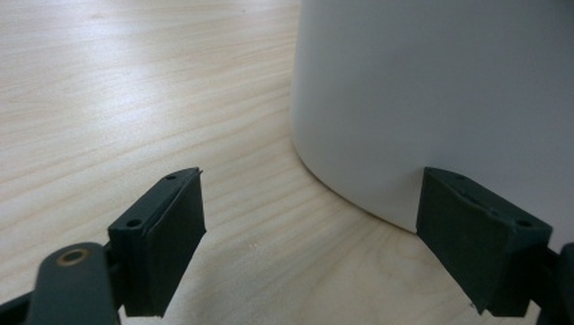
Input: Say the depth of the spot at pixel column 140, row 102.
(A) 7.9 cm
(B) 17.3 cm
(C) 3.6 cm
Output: B
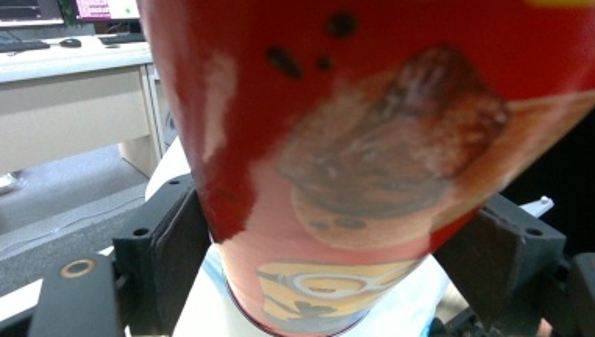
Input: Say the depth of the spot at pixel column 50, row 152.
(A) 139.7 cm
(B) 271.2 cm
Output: A
